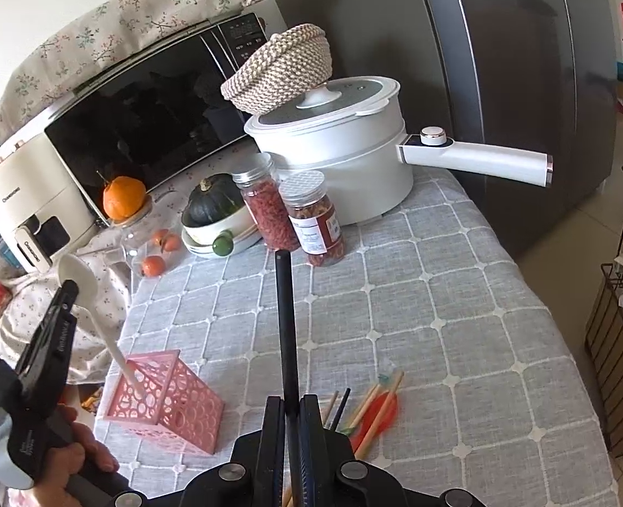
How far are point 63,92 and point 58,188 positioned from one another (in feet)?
0.792

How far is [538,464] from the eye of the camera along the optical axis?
18.8cm

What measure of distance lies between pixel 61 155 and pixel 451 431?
0.714 metres

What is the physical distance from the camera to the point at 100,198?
55.4 centimetres

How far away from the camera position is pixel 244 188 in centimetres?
43.4

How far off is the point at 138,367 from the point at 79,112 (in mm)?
477

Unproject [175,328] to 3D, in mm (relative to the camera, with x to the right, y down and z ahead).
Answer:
(-198, 104, 452)

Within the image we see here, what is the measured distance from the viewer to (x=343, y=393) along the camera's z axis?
1.007 feet

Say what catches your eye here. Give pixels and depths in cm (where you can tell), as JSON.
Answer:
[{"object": "black chopstick", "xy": [286, 318]}, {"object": "squash", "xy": [215, 209], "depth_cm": 51.2}, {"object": "pink basket", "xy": [166, 406], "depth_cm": 25.3}, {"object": "spoon", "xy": [84, 280]}, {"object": "long handle", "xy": [482, 159], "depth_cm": 37.2}]

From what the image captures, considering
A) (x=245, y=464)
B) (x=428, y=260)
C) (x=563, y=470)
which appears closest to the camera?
(x=245, y=464)

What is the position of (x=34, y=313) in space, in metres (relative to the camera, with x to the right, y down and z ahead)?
(-0.632, 0.102, 0.567)

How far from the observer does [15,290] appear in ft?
1.922

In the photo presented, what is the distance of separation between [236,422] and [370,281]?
0.747ft

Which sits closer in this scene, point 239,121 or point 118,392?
point 118,392

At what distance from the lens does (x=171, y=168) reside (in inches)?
24.00

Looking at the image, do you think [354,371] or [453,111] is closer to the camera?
[354,371]

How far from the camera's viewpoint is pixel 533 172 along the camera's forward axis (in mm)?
335

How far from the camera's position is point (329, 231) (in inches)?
16.64
